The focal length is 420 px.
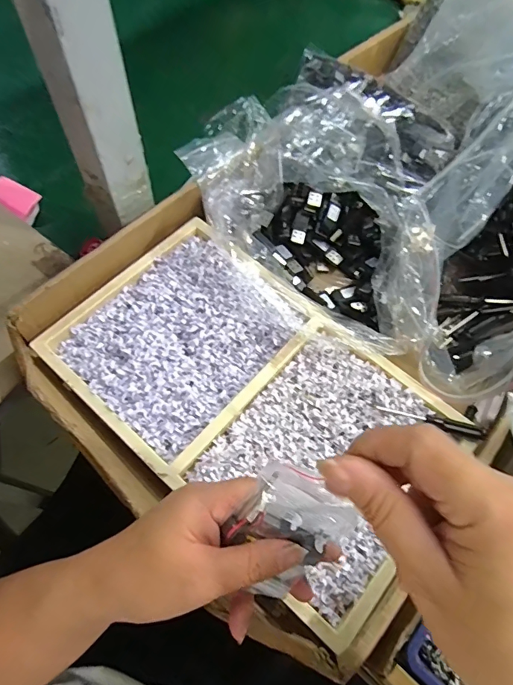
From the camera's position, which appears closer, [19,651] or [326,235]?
[19,651]

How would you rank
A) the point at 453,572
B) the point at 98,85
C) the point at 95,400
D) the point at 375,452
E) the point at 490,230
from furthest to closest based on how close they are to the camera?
the point at 490,230 → the point at 95,400 → the point at 98,85 → the point at 375,452 → the point at 453,572

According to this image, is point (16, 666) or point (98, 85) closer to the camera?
point (16, 666)

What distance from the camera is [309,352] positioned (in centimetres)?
37.5

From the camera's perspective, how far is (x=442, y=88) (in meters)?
0.502

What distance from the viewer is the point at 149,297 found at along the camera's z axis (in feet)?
1.221

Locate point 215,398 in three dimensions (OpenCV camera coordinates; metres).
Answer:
(-0.034, 0.047, 0.353)

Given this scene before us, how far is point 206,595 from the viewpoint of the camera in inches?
8.28

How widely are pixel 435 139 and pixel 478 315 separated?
0.182 meters

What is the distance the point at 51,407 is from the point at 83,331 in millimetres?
75

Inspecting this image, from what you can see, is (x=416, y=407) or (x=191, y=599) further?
(x=416, y=407)

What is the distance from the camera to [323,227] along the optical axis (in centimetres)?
42.5

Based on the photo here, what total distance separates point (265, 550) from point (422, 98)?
0.505 m

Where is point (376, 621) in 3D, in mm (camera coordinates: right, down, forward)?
(72, 168, 256)

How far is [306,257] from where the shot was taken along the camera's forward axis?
1.432ft

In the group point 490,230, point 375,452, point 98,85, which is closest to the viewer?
point 375,452

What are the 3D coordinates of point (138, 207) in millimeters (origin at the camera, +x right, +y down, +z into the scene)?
(-108, -124, 387)

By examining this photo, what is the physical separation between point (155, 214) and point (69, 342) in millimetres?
137

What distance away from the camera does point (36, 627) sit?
0.213 m

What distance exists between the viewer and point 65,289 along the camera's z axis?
0.358 metres

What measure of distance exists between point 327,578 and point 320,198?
1.127ft

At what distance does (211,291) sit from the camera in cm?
38.1

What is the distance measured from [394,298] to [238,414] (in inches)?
6.56
